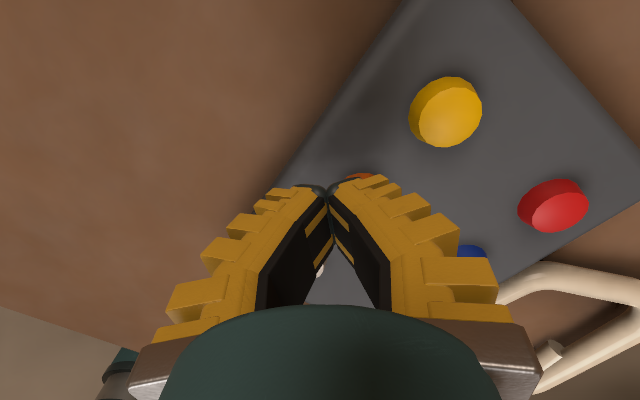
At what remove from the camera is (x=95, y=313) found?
29.4cm

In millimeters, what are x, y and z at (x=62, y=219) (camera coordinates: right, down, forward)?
(-207, 16, 222)

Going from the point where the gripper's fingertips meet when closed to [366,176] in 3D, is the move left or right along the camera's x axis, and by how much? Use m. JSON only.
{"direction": "right", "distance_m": 0.021}

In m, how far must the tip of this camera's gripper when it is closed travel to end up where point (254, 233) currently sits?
0.037

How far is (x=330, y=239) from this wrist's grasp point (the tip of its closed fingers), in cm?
0.8

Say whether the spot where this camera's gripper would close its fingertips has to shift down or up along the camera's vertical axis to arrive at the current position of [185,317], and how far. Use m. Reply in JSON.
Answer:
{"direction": "down", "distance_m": 0.021}

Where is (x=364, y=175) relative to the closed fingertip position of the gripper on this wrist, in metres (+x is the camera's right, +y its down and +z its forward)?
(0.020, -0.024, 0.037)

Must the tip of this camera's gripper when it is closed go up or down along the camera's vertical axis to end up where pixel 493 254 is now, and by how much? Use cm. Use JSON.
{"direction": "down", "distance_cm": 2.7}

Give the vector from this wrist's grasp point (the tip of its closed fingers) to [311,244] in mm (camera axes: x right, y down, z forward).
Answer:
(-8, 7, -11)

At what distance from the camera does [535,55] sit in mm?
120

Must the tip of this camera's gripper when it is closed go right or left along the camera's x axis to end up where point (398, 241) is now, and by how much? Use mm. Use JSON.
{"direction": "right", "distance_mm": 18}

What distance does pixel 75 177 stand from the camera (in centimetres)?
19.9

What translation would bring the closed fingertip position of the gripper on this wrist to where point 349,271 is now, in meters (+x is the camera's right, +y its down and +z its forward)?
(0.017, 0.042, 0.083)

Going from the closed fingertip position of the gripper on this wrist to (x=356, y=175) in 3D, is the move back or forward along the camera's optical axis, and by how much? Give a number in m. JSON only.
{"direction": "forward", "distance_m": 0.037}

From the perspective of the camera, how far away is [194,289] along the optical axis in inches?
2.98

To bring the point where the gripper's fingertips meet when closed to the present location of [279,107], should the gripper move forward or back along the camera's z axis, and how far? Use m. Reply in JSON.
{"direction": "forward", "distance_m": 0.047}

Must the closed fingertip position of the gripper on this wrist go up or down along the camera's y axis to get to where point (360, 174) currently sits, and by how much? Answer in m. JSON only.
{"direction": "up", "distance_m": 0.025}
